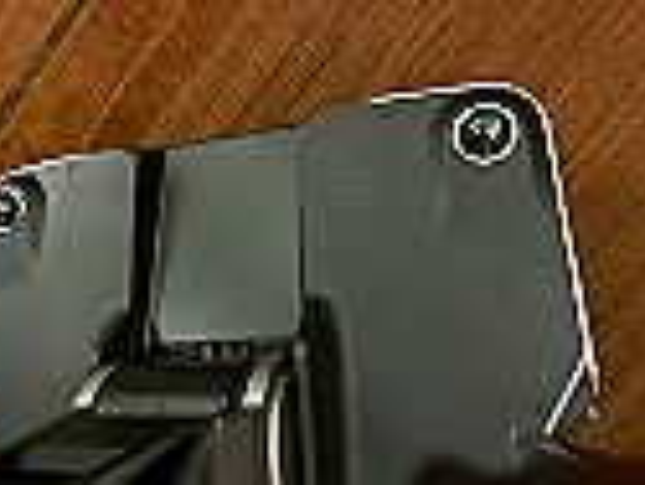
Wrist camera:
> Find the distance between the spot at pixel [606, 430] and the spot at pixel [353, 229]. Use centimeters.
47.9
> Which lies at the greater depth: the spot at pixel [518, 250] or the spot at pixel [198, 296]?
spot at pixel [198, 296]
> More than 25 centimeters between the camera and the spot at pixel [420, 368]? Write 1 for yes and 0 for no.
1
